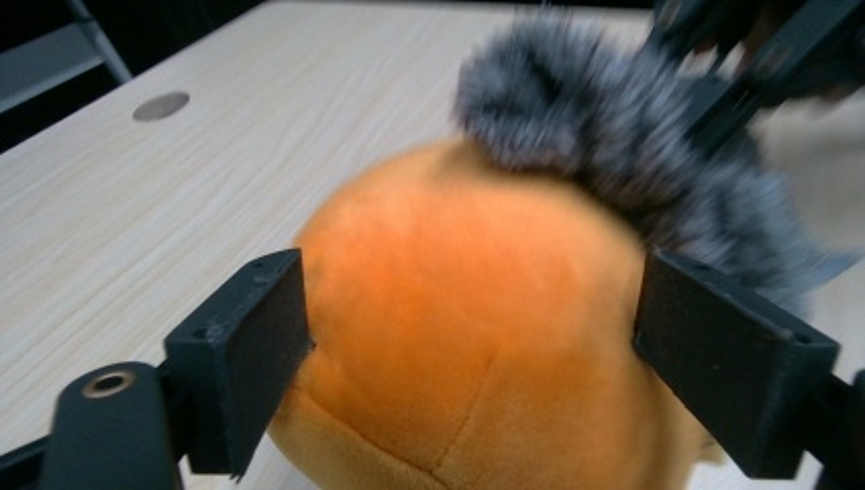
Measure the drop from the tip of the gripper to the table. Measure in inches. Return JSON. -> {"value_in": 3.3}
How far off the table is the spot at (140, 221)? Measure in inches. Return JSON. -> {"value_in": 0.0}
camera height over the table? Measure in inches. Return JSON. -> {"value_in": 6.8}
